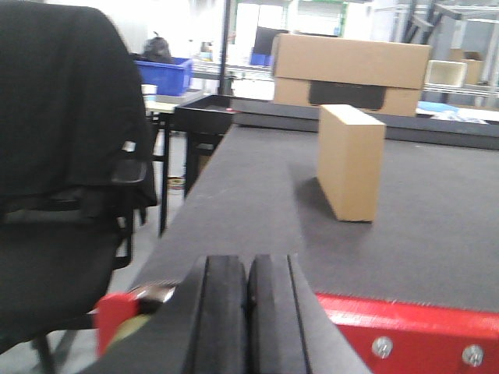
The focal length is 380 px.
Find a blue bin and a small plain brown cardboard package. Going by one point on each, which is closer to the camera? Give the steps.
Blue bin: pixel (172, 78), depth ~ 189.1 cm
Small plain brown cardboard package: pixel (351, 135), depth ~ 53.6 cm
Comparison: 53.6 < 189.1
Answer: small plain brown cardboard package
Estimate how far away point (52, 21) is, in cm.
114.2
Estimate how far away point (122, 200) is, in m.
1.180
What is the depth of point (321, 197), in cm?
68.4
